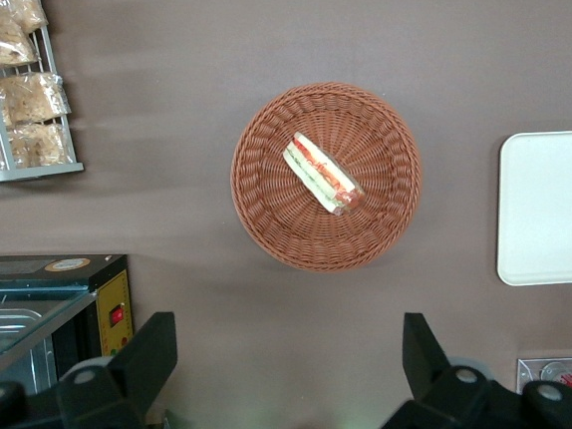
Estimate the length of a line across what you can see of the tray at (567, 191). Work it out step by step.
Actual size ≈ 25.3 cm
Endpoints: (567, 132), (567, 281)
Size in the image = 281 − 132 = 149 px
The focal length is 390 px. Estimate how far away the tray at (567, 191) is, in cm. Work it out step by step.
Depth = focal length × actual size / size in the image = 390 × 25.3 / 149 = 66.2 cm
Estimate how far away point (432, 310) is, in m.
0.673
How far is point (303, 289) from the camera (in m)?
0.652
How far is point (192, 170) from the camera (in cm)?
61.9
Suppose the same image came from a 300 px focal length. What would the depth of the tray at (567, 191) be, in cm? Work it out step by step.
Depth = focal length × actual size / size in the image = 300 × 25.3 / 149 = 50.9 cm
